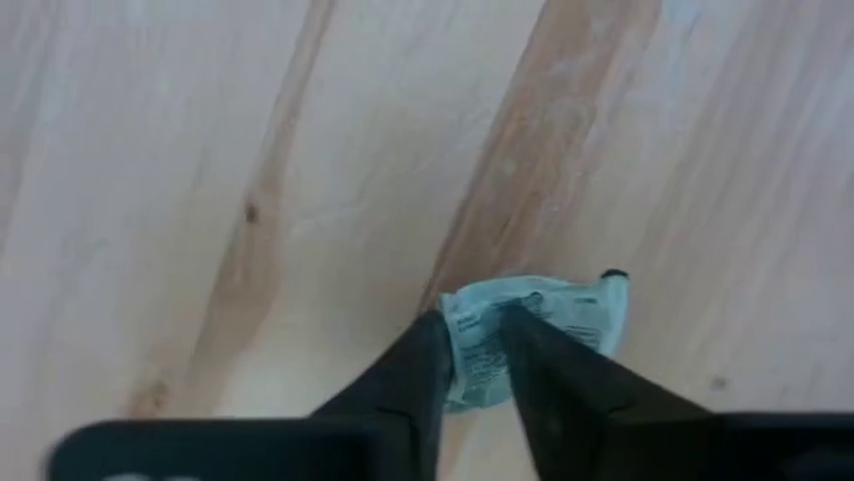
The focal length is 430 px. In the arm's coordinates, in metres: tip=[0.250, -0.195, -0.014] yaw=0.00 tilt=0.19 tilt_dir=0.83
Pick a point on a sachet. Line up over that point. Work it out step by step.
Sachet: at (483, 345)
Spot straight below the gripper: (470, 320)
Gap right in the picture ≈ 0.000 m
Gap up in the picture ≈ -0.001 m
Picture right, in the arm's axes = (cos(yaw), sin(yaw)) = (cos(0.00), sin(0.00)) = (1.000, 0.000)
Picture up, in the arm's axes = (-sin(yaw), cos(yaw)) = (0.000, 1.000)
Move = gap right · picture right + gap up · picture up = 0.000 · (1.000, 0.000) + (-0.001) · (0.000, 1.000) = (0.000, -0.001) m
Target = tip + move = (0.250, -0.195) + (0.000, -0.001) = (0.250, -0.196) m
Length of the move = √(0.000² + (-0.001)²) = 0.001 m
Already lined up (within 0.02 m)? 0.001 < 0.02, so yes
